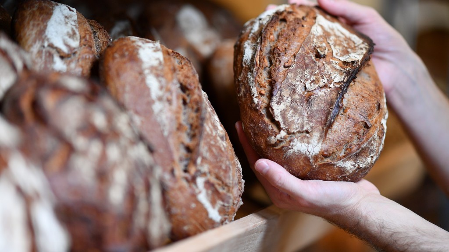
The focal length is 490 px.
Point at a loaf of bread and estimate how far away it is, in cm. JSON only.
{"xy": [177, 131], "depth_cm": 53.3}
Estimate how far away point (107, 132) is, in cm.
46.9
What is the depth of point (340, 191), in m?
0.629
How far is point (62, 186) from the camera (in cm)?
44.2
